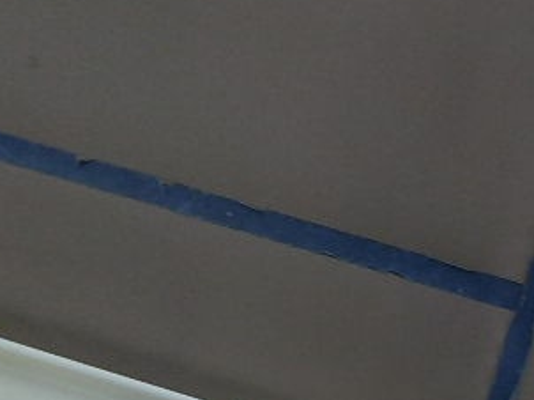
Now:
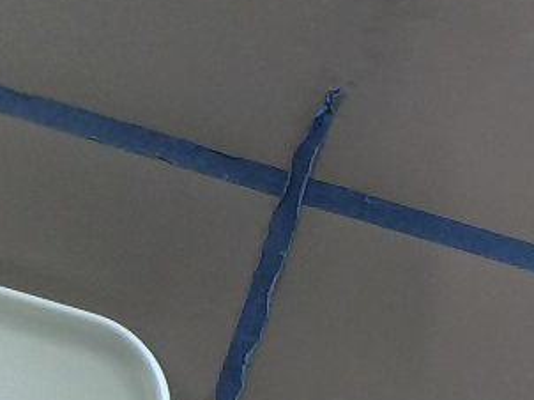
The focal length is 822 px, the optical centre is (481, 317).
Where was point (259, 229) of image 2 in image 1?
[494, 345]
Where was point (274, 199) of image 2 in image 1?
[510, 313]
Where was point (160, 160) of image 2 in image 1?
[393, 274]
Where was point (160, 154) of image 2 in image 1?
[392, 269]
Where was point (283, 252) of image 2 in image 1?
[519, 369]
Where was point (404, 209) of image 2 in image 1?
out of view
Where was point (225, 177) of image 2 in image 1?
[459, 292]
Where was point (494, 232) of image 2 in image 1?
out of view
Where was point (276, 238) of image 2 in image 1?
[512, 354]
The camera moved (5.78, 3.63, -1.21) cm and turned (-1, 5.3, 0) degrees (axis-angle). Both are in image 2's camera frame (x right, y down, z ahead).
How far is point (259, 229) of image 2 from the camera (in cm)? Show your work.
Match in image 1: (494, 345)
Lens distortion: small
Corrected for the turn = (494, 345) rotated by (1, -5.3, 0) degrees = (418, 331)
Disparity in x = 418 - 259 = 159 px
Pixels from centre = 418 - 481 = -63 px
Depth = (focal length · move right - pixels from centre · move ahead) / disparity = (822 · 5.78 - (-63) · (-1.21)) / 159 = (4751.16 - 76.23) / 159 = 4674.93 / 159 = 29.4 cm
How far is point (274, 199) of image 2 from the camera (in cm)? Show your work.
Match in image 1: (510, 313)
Lens distortion: small
Corrected for the turn = (510, 313) rotated by (1, -5.3, 0) degrees = (434, 299)
Disparity in x = 434 - 274 = 160 px
Pixels from centre = 434 - 481 = -47 px
Depth = (focal length · move right - pixels from centre · move ahead) / disparity = (822 · 5.78 - (-47) · (-1.21)) / 160 = (4751.16 - 56.87) / 160 = 4694.29 / 160 = 29.3 cm
